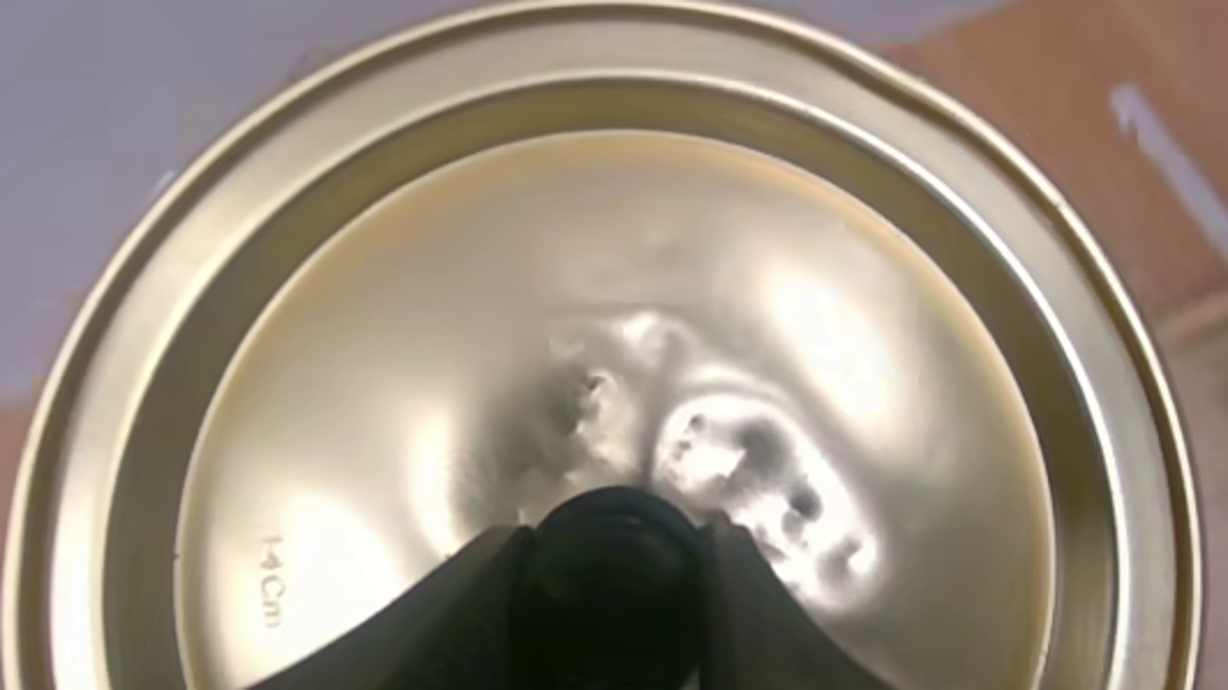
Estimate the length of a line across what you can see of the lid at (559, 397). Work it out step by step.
Physical size ~ 18.7 cm
Opposite edges: (60, 358), (1183, 447)
Apparent size = sqrt((1183 - 60)**2 + (447 - 358)**2) = 1127 px
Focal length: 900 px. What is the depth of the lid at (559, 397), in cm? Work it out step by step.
Distance = focal length * physical size / apparent size = 900 * 18.7 / 1127 = 14.9 cm
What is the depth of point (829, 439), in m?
0.160
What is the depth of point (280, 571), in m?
0.154
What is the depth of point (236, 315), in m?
0.157
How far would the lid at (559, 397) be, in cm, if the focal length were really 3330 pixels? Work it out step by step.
Distance = focal length * physical size / apparent size = 3330 * 18.7 / 1127 = 55.3 cm
